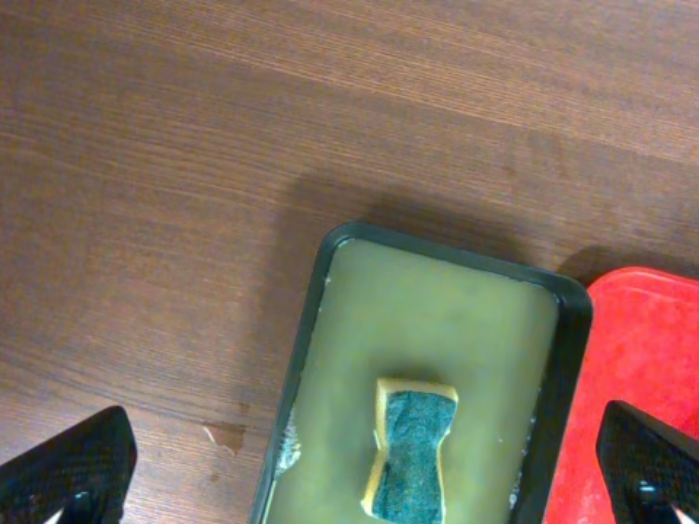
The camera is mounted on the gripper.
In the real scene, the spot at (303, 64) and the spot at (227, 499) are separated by 0.327 metres, point to point.
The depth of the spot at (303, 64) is 0.359 metres.
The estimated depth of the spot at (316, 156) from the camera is 0.355 metres.
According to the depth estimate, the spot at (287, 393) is 0.327 metres from the camera.
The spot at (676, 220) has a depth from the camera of 0.349 metres.
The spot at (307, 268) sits 0.351 metres from the camera.
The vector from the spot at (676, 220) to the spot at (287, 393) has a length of 0.318 metres.
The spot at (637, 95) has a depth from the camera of 0.353 metres.
